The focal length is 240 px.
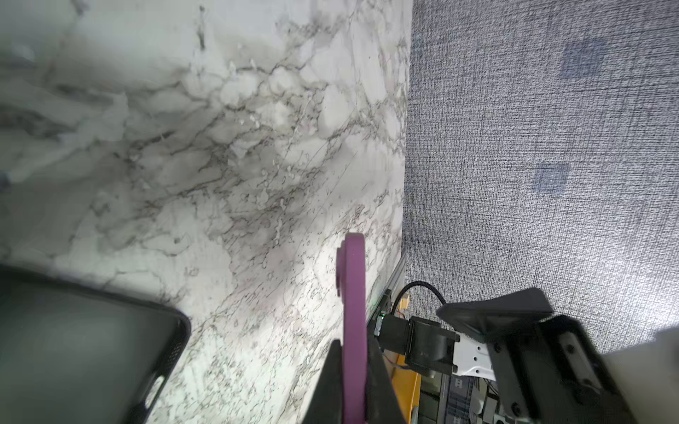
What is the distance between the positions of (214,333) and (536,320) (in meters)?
0.23

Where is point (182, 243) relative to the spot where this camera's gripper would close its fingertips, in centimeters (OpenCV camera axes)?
(-9.1, -3.7, 3.6)

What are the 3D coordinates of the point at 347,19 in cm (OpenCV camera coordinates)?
(-0.2, -21.3, 27.4)

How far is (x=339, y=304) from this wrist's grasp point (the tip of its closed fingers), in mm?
247

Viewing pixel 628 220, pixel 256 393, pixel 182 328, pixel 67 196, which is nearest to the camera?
pixel 67 196

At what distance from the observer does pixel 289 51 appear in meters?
0.19

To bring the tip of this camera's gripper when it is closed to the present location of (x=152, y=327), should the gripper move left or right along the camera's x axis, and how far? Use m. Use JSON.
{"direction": "left", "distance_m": 0.099}

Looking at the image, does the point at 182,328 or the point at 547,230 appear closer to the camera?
the point at 182,328

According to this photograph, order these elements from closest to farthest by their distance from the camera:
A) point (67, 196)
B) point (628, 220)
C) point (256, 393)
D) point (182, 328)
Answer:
point (67, 196) → point (182, 328) → point (256, 393) → point (628, 220)

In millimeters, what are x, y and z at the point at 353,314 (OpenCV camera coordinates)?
(2, 30, 79)

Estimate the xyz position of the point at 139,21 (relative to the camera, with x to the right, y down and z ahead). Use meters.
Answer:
(-0.093, -0.081, 0.105)

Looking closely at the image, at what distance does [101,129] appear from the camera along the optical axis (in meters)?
0.10

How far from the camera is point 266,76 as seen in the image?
0.17m

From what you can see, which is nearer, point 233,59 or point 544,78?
point 233,59

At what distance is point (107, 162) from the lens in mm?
100

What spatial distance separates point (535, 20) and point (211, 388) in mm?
789

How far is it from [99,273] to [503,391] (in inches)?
10.43

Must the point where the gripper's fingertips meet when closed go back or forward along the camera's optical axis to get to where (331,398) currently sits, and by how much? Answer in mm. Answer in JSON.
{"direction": "back", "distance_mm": 31}

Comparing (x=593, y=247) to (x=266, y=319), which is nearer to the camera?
(x=266, y=319)

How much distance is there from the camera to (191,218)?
5.26 inches

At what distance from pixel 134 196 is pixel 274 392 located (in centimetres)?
19.4

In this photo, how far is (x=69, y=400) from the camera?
9.6 cm

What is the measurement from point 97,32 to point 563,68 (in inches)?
29.08

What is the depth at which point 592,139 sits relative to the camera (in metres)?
0.52

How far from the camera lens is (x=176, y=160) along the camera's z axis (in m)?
0.12

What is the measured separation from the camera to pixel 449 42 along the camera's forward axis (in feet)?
1.91

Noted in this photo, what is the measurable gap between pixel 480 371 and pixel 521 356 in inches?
10.25
